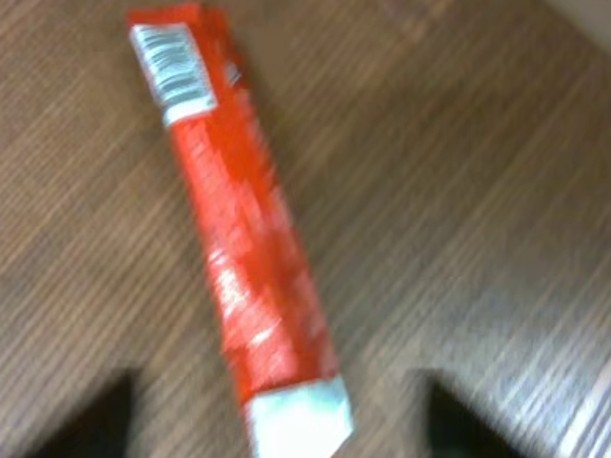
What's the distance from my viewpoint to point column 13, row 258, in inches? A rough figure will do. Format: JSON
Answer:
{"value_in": 6}
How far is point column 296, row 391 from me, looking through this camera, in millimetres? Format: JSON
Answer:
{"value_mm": 135}
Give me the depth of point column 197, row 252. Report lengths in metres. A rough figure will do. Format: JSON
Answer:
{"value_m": 0.16}
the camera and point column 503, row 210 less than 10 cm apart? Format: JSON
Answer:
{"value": false}
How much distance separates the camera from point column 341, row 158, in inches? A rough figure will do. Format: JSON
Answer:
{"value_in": 7}
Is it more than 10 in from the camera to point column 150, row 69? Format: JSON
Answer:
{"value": false}
